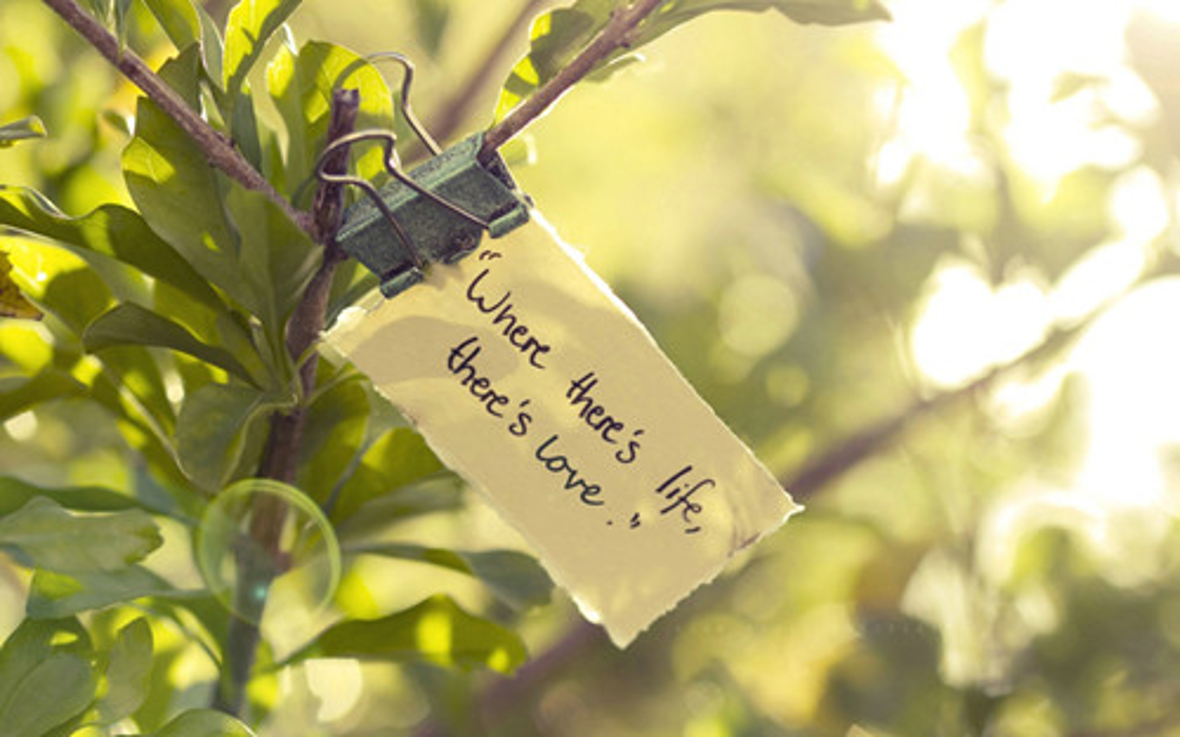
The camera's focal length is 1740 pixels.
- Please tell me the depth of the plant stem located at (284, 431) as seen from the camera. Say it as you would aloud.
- Thirty-three centimetres.
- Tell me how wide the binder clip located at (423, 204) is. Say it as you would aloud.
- Three centimetres.
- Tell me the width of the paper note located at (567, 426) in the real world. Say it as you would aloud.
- Four centimetres.
